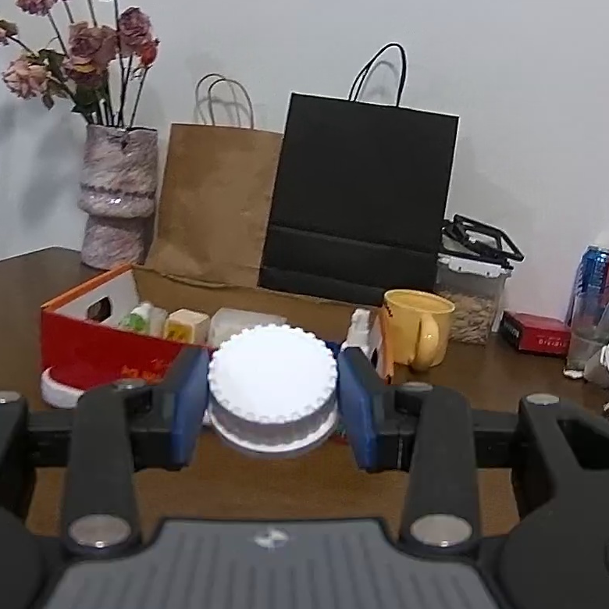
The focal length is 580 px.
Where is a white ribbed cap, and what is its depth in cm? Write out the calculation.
Pixel: (273, 376)
Edges: (210, 390), (335, 390)
Span in pixels = 335 - 210 = 125 px
True span ≈ 2.7 cm
Depth = focal length * true span / span in pixels = 580 * 2.7 / 125 = 12.5 cm
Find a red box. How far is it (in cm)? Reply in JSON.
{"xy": [534, 334], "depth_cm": 79.9}
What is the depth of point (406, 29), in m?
0.902
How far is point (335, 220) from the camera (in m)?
0.852
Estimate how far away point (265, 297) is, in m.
0.721
